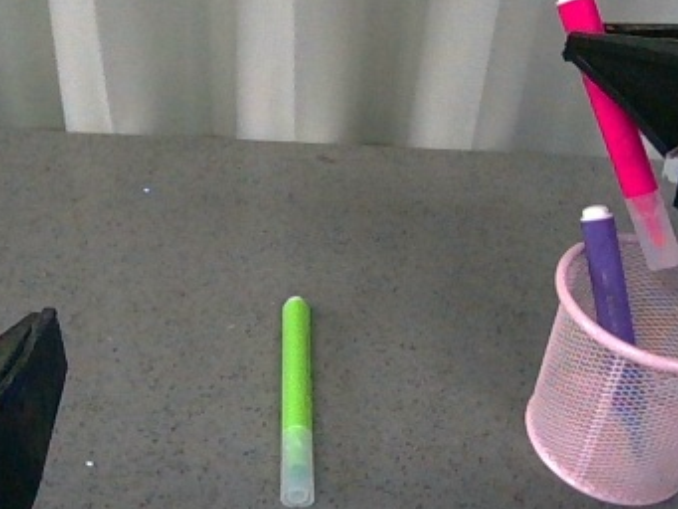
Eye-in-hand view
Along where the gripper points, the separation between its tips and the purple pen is 235 mm.
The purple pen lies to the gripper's right.
